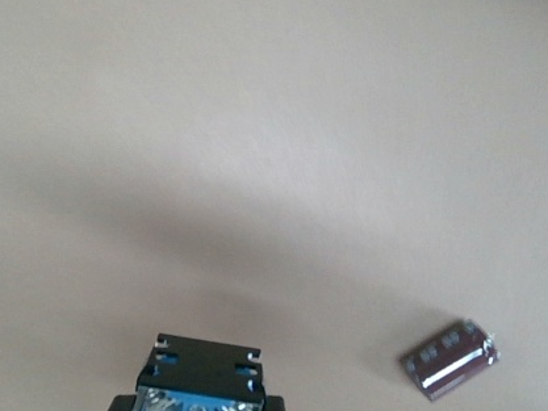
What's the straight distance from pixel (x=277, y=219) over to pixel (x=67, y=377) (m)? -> 0.176 m
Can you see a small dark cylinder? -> Yes
